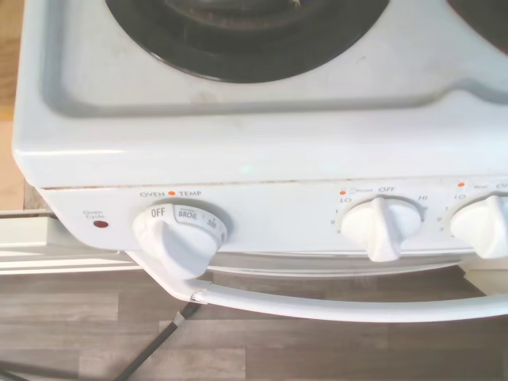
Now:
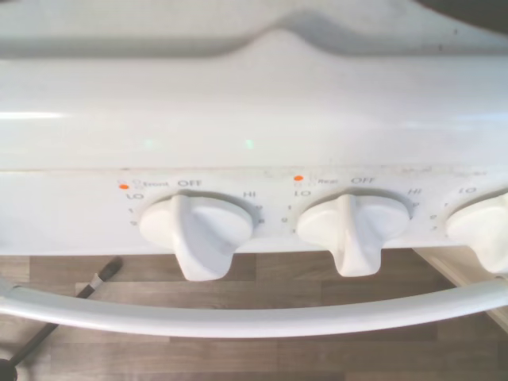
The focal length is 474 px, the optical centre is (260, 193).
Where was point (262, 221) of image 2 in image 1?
[423, 220]
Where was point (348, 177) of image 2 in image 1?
[495, 183]
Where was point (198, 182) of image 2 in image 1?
[392, 188]
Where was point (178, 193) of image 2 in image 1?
[377, 196]
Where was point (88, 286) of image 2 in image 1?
[172, 323]
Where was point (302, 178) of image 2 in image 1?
[463, 184]
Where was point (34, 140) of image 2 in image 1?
[305, 160]
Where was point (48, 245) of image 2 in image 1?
[264, 242]
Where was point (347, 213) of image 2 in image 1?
[495, 207]
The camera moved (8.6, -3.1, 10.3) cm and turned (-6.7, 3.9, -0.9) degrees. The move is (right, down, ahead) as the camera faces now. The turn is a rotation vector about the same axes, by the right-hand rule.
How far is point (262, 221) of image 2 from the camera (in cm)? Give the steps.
Same point in image 1: (423, 220)
Lens distortion: small
Without the rotation = (423, 220) rotated by (6.7, -3.9, 0.9) degrees = (388, 167)
Parallax in x = 388 - 262 = 126 px
Pixels from centre = 388 - 260 = 128 px
Depth = (focal length * move right - pixels from centre * move ahead) / parallax = (474 * 8.6 - 128 * 10.3) / 126 = (4076.4 - 1318.4) / 126 = 2758 / 126 = 21.9 cm
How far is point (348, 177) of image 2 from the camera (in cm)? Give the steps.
Same point in image 1: (495, 183)
Lens distortion: small
Without the rotation = (495, 183) rotated by (6.7, -3.9, 0.9) degrees = (458, 132)
Parallax in x = 458 - 348 = 110 px
Pixels from centre = 458 - 260 = 198 px
Depth = (focal length * move right - pixels from centre * move ahead) / parallax = (474 * 8.6 - 198 * 10.3) / 110 = (4076.4 - 2039.4) / 110 = 2037 / 110 = 18.5 cm
